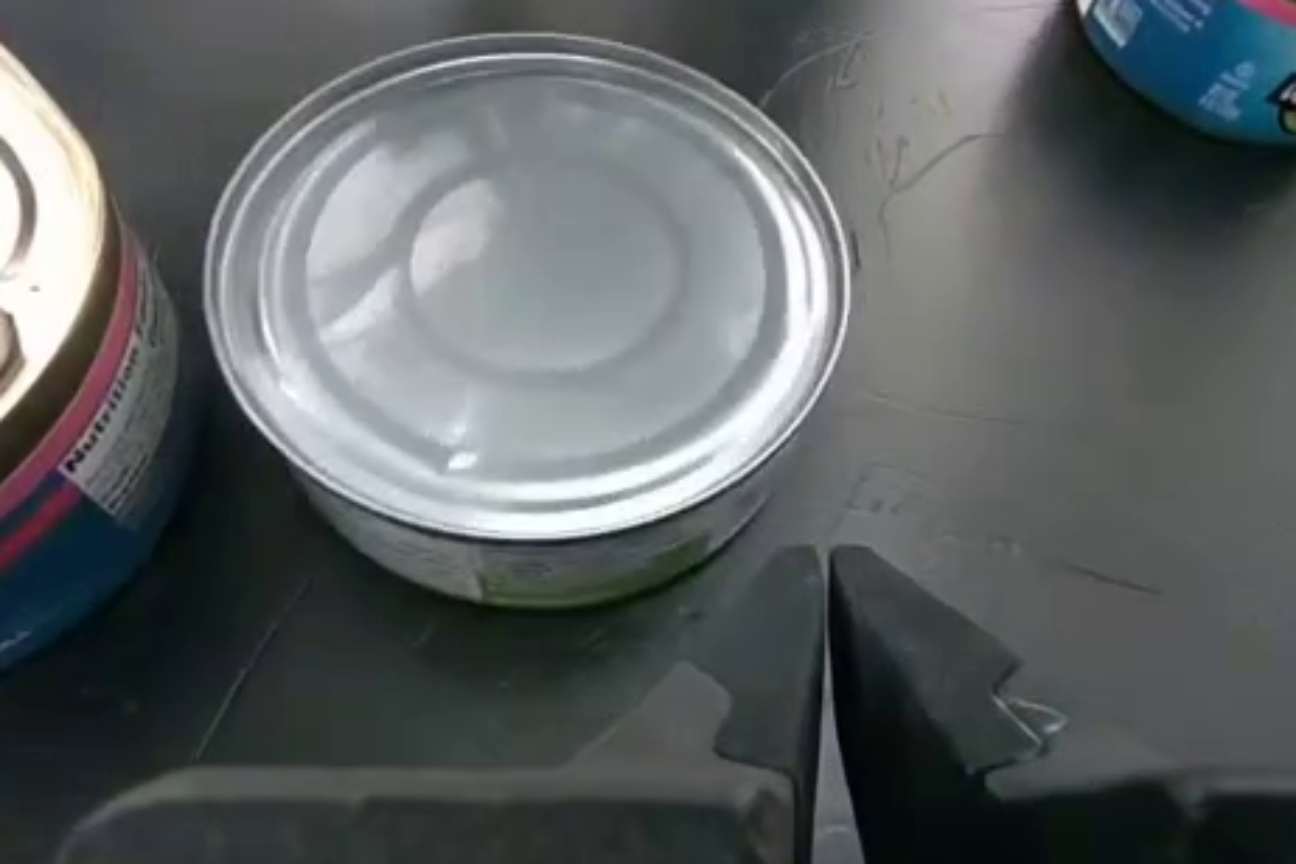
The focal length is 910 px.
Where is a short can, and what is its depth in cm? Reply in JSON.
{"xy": [528, 304], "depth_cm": 11.4}
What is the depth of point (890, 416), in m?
0.153
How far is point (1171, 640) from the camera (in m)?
0.142
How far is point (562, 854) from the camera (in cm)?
3.4
